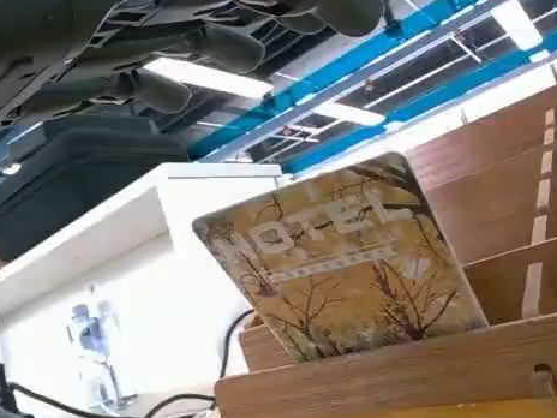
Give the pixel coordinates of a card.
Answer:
[347,262]

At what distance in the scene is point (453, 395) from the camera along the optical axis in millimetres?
110

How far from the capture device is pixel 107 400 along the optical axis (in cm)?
84.0

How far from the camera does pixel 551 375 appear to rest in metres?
0.098

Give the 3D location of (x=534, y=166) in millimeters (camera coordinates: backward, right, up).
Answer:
(-187, 91, 15)

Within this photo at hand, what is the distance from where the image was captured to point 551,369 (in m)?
0.099

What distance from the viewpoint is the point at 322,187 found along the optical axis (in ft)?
0.339

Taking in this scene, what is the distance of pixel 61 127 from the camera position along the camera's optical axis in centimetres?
63.1

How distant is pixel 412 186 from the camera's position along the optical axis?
0.319 ft

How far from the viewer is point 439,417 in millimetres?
112
